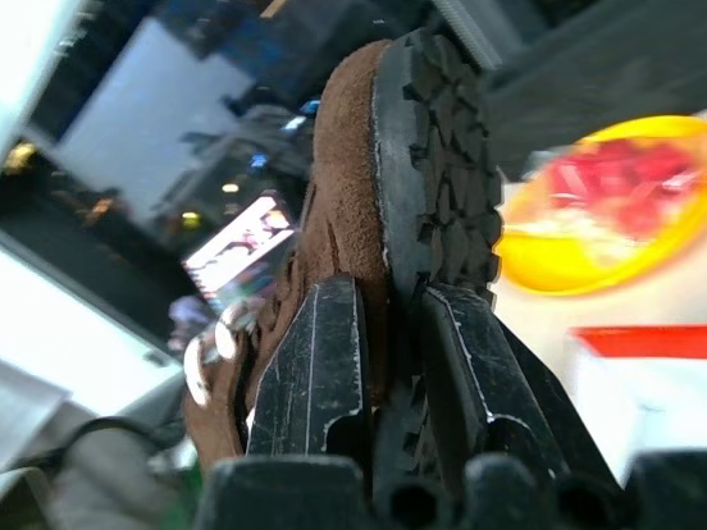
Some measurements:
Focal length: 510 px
Q: Distance of the spot at pixel (323, 133) relative to the yellow plate seen at (615, 201)?
A: About 34.8 cm.
Q: What distance separates the yellow plate seen at (615, 201) from the camera?
A: About 40.0 cm.
Q: distance camera the spot at pixel (537, 373)
A: About 7.1 cm.
Q: Please tell me the depth of the spot at pixel (333, 120) as seen from the camera.
A: About 12.6 cm.
Q: Camera-to-spot at pixel (323, 133) range?
A: About 12.8 cm.
Q: What is the Euclidean distance between the spot at pixel (265, 213) and the spot at pixel (537, 373)?
A: About 85.8 cm.
Q: What's the camera depth reading for the spot at pixel (456, 277)?
A: About 12.1 cm.
Q: Quick one: depth of the spot at pixel (265, 213)?
A: About 90.2 cm.
